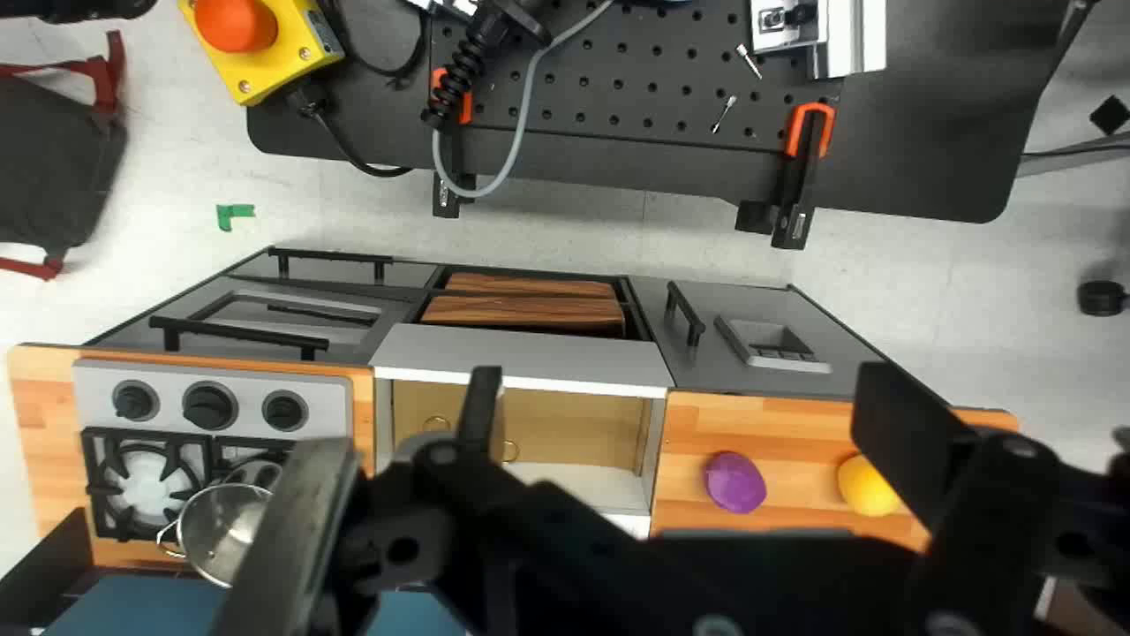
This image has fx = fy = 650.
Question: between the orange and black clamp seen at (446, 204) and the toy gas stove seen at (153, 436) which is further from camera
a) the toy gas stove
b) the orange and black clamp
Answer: a

